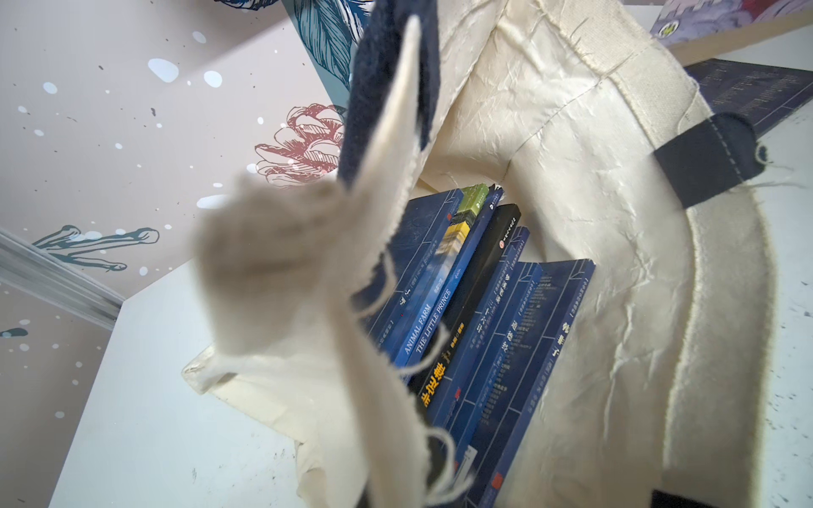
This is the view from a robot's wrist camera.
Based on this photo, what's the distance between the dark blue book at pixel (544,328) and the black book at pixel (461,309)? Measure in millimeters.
About 56 mm.

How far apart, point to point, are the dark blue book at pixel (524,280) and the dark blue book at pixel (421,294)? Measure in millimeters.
That's roughly 80 mm.

